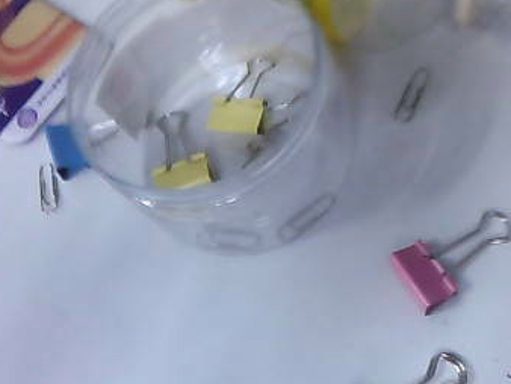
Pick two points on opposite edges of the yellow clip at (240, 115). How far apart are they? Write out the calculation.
Physical span ~ 2.5 cm
Edges: (211, 114), (264, 116)
Apparent span = sqrt((264 - 211)**2 + (116 - 114)**2) = 53 px
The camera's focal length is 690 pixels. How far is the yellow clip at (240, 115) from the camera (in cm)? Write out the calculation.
Distance = focal length * physical span / apparent span = 690 * 2.5 / 53 = 32.5 cm
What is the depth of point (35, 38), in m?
0.35
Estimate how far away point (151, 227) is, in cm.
30.5
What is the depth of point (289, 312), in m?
0.28
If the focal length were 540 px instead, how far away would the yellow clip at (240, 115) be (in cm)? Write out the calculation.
Distance = focal length * physical span / apparent span = 540 * 2.5 / 53 = 25.5 cm
